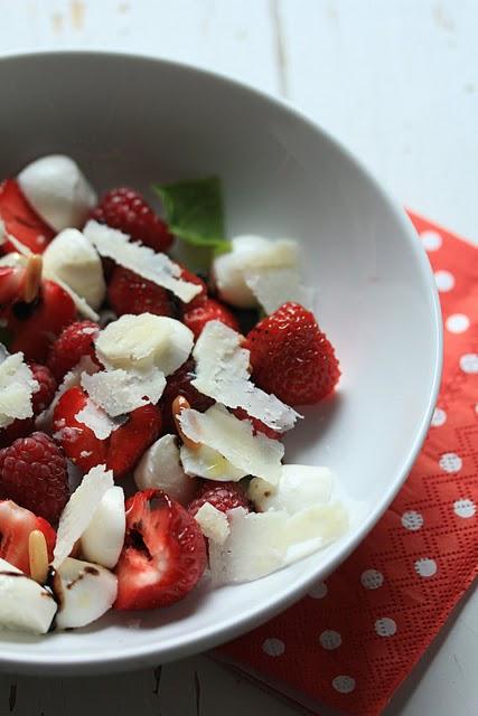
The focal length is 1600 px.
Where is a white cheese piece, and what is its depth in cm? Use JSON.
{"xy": [273, 540], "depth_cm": 44.8}
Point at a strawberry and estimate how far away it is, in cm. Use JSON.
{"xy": [158, 553], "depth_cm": 43.3}
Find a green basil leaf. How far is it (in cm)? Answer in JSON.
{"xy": [195, 212], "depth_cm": 53.7}
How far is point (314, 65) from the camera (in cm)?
60.4
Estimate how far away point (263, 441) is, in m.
0.47
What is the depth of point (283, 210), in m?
0.54
